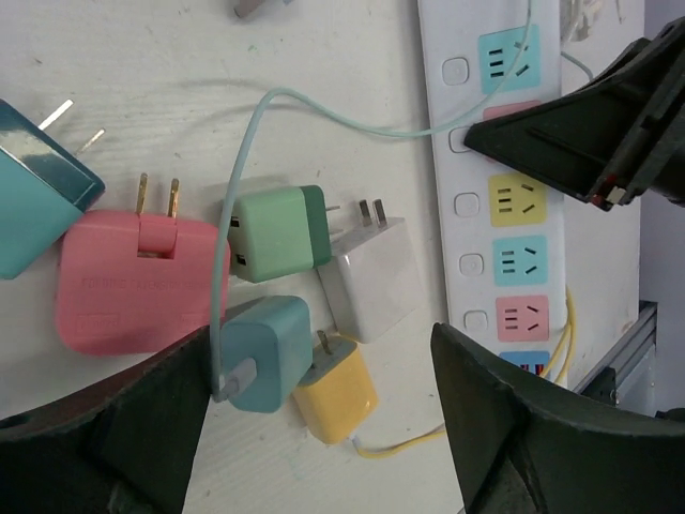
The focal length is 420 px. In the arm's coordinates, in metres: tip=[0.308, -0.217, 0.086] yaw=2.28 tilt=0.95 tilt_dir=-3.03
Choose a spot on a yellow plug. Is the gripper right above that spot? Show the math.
Yellow plug: at (336, 396)
Going straight down, the gripper lands at: (273, 310)
Error right in the image: about 0.045 m
Error up in the image: about -0.056 m
Image right, in the arm's axes = (cos(yaw), sin(yaw)) = (cos(2.28), sin(2.28)) = (-0.651, 0.759)
Image up, in the arm's axes = (-sin(yaw), cos(yaw)) = (-0.759, -0.651)
Move = error right * image right + error up * image up = 0.045 * (-0.651, 0.759) + (-0.056) * (-0.759, -0.651) = (0.013, 0.071) m
Target = tip + move = (0.308, -0.217) + (0.013, 0.071) = (0.321, -0.146) m
Length of the move = sqrt(0.013^2 + 0.071^2) = 0.072 m
Lined up (within 0.02 m)? 0.072 >= 0.02, so no
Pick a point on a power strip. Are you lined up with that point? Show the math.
Power strip: at (500, 218)
Going straight down, the gripper lands at: (273, 310)
Error right in the image: about 0.166 m
Error up in the image: about 0.038 m
Image right, in the arm's axes = (cos(yaw), sin(yaw)) = (cos(2.28), sin(2.28)) = (-0.651, 0.759)
Image up, in the arm's axes = (-sin(yaw), cos(yaw)) = (-0.759, -0.651)
Move = error right * image right + error up * image up = 0.166 * (-0.651, 0.759) + 0.038 * (-0.759, -0.651) = (-0.137, 0.101) m
Target = tip + move = (0.308, -0.217) + (-0.137, 0.101) = (0.171, -0.116) m
Length of the move = sqrt((-0.137)^2 + 0.101^2) = 0.170 m
Lined up (within 0.02 m)? 0.170 >= 0.02, so no
